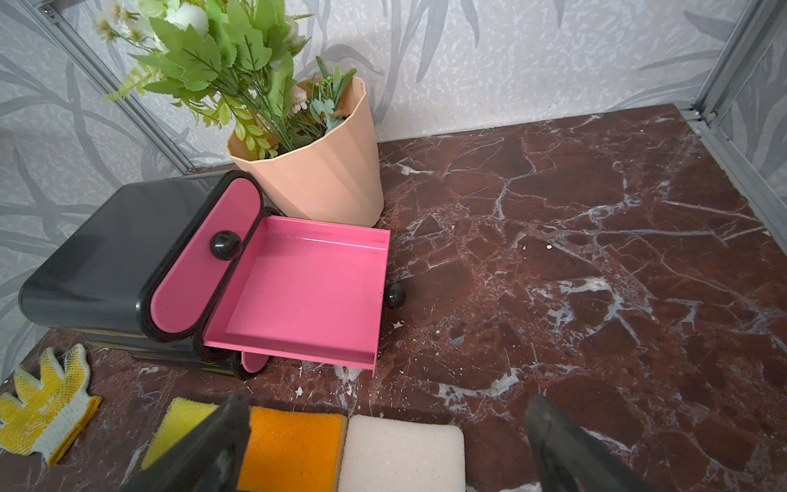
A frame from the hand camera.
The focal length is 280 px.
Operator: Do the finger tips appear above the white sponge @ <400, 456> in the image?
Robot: yep
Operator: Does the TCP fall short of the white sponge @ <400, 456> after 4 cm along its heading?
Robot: yep
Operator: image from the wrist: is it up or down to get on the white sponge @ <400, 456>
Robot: down
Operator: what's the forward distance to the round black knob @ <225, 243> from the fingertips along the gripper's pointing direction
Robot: around 19.3 cm
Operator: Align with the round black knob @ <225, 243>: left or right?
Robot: left
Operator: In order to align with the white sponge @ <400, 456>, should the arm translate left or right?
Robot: right
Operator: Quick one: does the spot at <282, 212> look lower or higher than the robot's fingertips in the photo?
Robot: higher
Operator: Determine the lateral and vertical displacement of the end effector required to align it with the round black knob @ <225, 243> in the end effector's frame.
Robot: 16.6 cm to the left, 3.5 cm down
